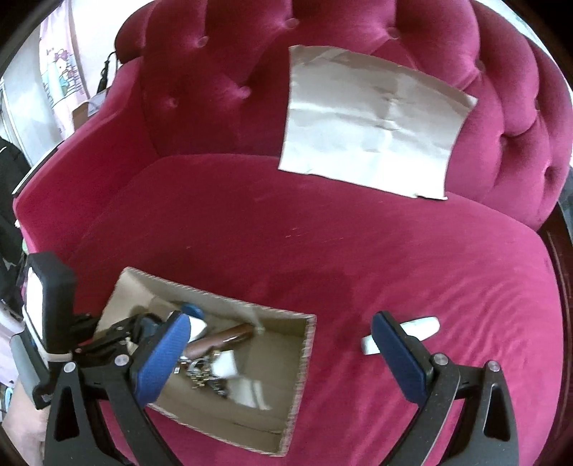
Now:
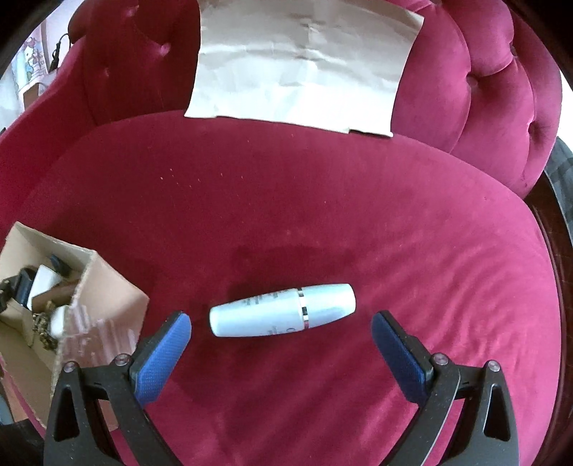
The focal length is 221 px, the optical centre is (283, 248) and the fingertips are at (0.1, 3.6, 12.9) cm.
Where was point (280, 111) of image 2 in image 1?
[363, 174]
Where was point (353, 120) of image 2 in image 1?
[417, 183]
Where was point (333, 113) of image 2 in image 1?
[403, 178]
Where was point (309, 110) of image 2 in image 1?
[386, 174]
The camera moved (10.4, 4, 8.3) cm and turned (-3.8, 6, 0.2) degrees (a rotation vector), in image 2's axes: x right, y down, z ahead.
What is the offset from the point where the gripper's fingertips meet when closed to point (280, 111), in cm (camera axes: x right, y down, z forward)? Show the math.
In image 1: (363, 174)
Lens distortion: too large to triangulate
Depth ≈ 25.6 cm
Right of the camera ≈ -0.4 cm
Down from the camera ≈ -18.4 cm
From the fingertips = (right, down, depth) - fingertips = (-0.4, -18.4, 25.6) - (0.1, 3.6, 12.9) = (-0.5, -22.0, 12.7) cm
If I closed now, would that point be between the fingertips? no
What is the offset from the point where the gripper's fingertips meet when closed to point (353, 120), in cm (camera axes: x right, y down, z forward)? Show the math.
In image 1: (417, 183)
Lens distortion: too large to triangulate
Depth ≈ 25.1 cm
Right of the camera ≈ 9.5 cm
Down from the camera ≈ -17.3 cm
From the fingertips = (right, down, depth) - fingertips = (9.5, -17.3, 25.1) - (0.1, 3.6, 12.9) = (9.4, -20.9, 12.2) cm
If I closed now, would that point be between the fingertips? no
